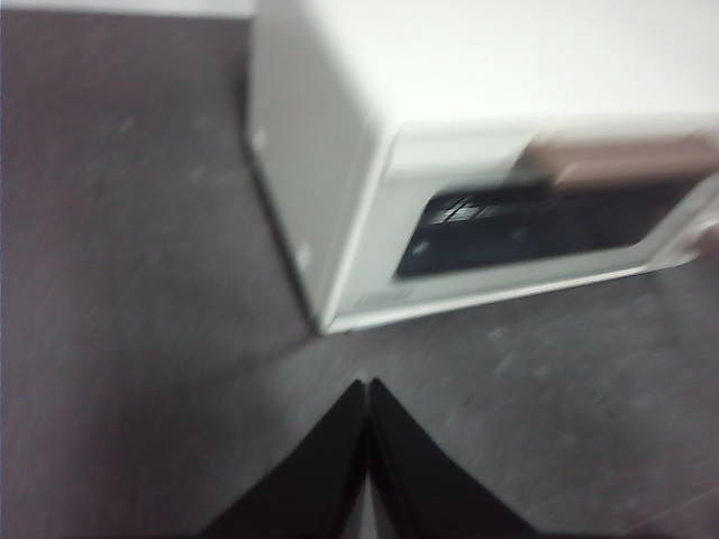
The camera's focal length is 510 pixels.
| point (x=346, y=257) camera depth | 11.3 inches |
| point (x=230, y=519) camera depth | 3.0 inches |
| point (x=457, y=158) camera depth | 9.6 inches |
